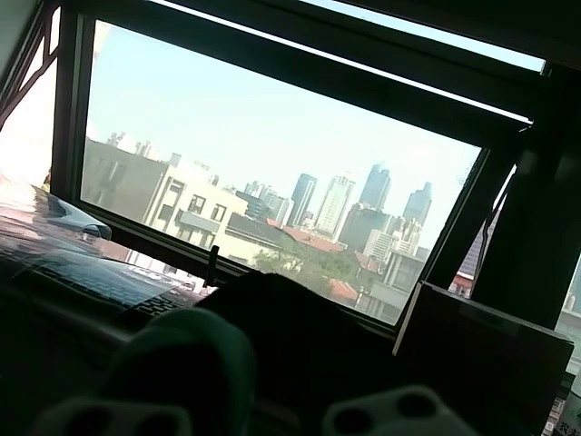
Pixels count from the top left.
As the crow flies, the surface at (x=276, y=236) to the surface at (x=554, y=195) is 58.3 cm.
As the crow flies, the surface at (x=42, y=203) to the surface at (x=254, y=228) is 44.0 cm.
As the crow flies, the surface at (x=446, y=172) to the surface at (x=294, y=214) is 35.9 cm.
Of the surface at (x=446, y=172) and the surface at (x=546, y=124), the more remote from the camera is the surface at (x=446, y=172).
